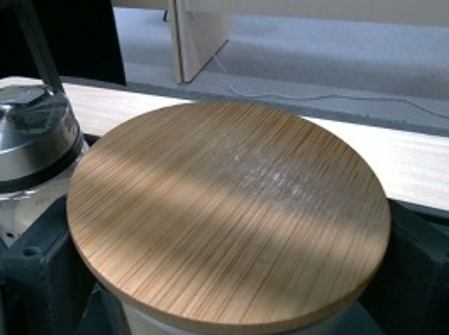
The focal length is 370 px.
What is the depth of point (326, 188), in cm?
6.7
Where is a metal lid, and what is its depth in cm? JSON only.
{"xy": [11, 134], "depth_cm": 14.6}
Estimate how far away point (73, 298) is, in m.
0.07
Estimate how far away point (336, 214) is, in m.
0.06
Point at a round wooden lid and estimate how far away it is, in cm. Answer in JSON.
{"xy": [229, 219], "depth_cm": 6.2}
